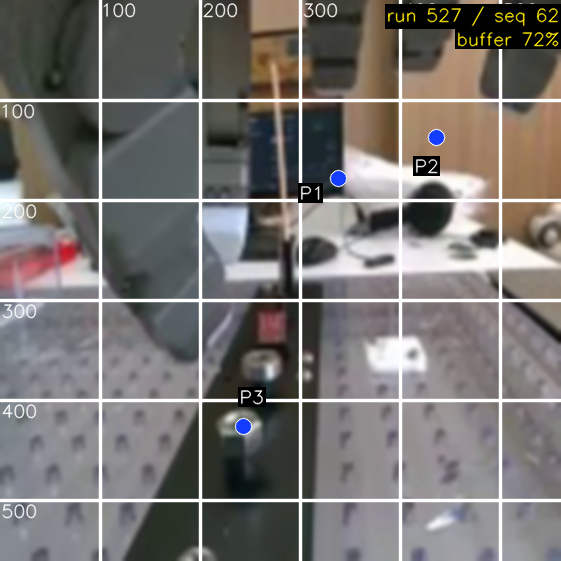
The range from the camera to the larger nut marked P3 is 213 mm.
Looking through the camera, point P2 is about 2531 mm away.
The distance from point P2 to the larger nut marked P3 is 2567 mm.
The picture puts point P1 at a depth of 1137 mm.
